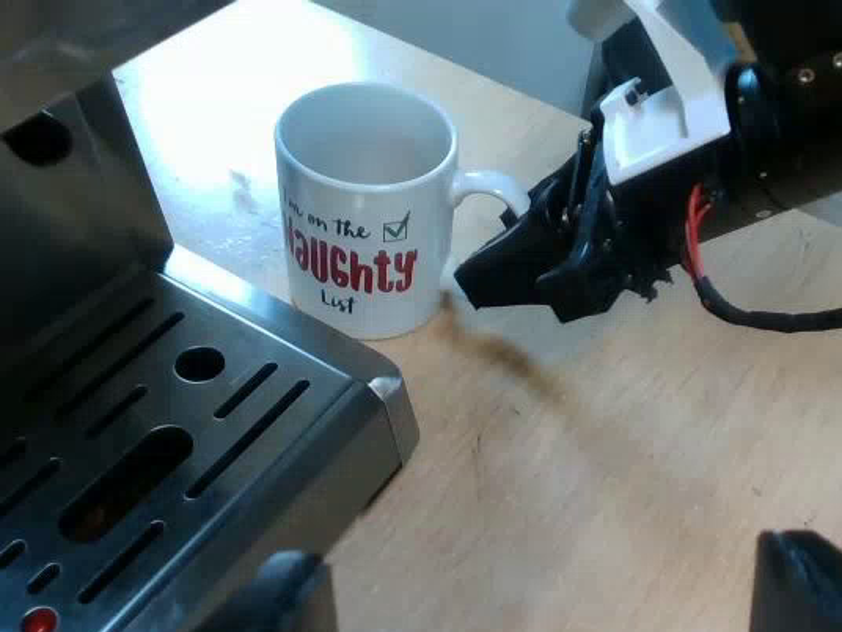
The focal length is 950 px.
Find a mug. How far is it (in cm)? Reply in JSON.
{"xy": [365, 205], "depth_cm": 40.3}
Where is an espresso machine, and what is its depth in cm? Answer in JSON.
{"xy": [63, 189], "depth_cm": 35.0}
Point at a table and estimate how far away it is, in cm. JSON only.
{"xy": [674, 472], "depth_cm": 44.2}
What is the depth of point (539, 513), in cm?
41.8
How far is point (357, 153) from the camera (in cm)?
46.7
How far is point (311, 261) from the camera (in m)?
0.44
